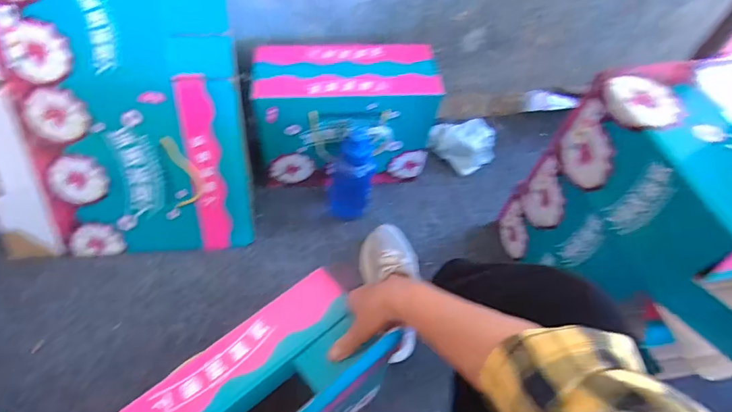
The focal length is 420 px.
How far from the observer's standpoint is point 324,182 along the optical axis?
0.92 meters

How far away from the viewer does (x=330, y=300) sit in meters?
0.51

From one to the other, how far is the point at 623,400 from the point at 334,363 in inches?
11.91

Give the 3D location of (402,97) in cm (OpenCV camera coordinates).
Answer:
(6.5, -19.6, 76.1)

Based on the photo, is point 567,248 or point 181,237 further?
point 181,237

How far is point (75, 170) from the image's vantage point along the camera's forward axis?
71.4 centimetres

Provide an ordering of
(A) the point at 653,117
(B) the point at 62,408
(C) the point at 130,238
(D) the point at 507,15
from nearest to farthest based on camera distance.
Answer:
(A) the point at 653,117, (B) the point at 62,408, (C) the point at 130,238, (D) the point at 507,15

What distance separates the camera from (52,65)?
24.90 inches

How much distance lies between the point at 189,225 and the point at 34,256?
28.2cm

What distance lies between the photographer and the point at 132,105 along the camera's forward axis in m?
0.68

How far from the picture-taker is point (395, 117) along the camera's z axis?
78.6 centimetres

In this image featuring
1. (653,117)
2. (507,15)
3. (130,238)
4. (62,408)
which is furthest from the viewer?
(507,15)

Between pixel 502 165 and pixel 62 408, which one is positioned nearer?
pixel 62 408

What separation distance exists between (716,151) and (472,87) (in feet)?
2.03

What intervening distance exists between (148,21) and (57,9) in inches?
5.26

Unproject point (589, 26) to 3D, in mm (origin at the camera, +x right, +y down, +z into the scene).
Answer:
(521, -420, 999)

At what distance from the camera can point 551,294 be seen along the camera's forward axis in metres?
0.38

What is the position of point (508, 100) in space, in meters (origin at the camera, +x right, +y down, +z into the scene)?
(0.402, -0.300, 1.210)

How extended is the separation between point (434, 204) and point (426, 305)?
623 mm

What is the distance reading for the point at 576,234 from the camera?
0.67m

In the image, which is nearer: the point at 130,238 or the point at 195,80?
the point at 195,80

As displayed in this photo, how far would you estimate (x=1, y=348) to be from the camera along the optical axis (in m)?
0.70

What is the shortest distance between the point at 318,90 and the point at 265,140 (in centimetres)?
14.5
